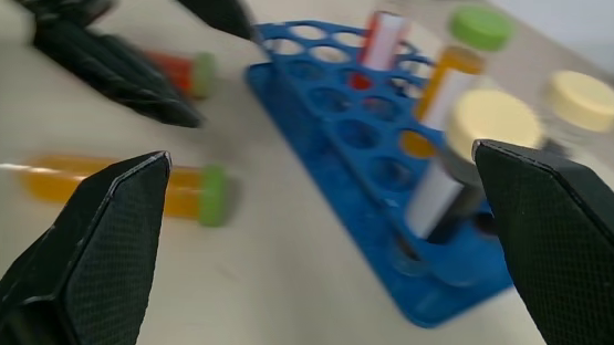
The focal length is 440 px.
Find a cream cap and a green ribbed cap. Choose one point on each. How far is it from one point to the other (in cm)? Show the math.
Cream cap: pixel (486, 114), depth: about 16.4 cm
Green ribbed cap: pixel (480, 27), depth: about 24.1 cm
Gap in the image plane: about 6.2 cm
Depth gap = 24.1 - 16.4 = 7.7 cm
Distance = sqrt(gap in the image plane^2 + depth gap^2) = sqrt(6.2^2 + 7.7^2) = 9.9 cm
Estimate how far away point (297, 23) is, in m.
0.36
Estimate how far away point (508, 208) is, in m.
0.09
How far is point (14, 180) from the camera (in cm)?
24.1
